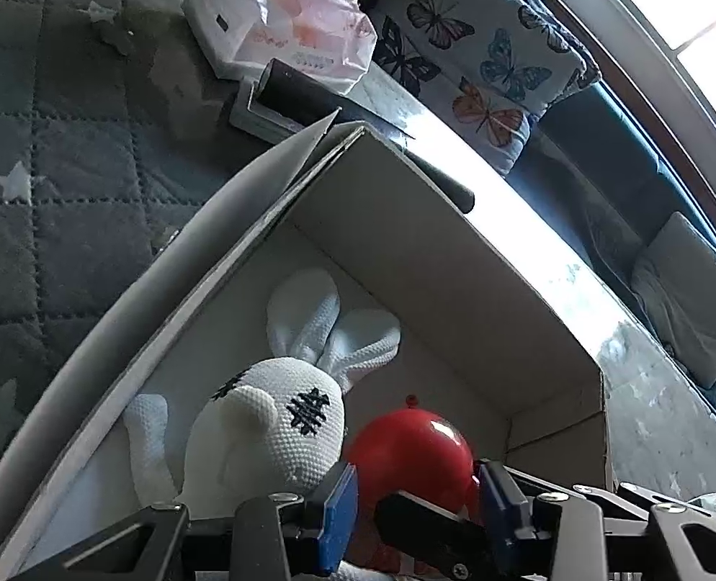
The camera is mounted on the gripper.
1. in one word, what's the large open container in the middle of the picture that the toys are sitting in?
box
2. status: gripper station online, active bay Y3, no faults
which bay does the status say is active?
the active bay is Y3.
3. How much further from the camera does the spot at pixel (379, 381) appear to be than the white knitted rabbit at (271, 424), in centimeters?
11.0
4. how far between the white knitted rabbit at (271, 424) and the spot at (416, 460)
(Unit: centimeters)
6.2
5. how far the spot at pixel (421, 404) from the spot at pixel (598, 128)
(Unit: centimeters)
168.7
6. Estimate how far from the lens the spot at (416, 460) is. (Unit: centimeters)
17.9
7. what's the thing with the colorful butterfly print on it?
a pillow or cushion
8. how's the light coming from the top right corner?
very bright, a bit blown out
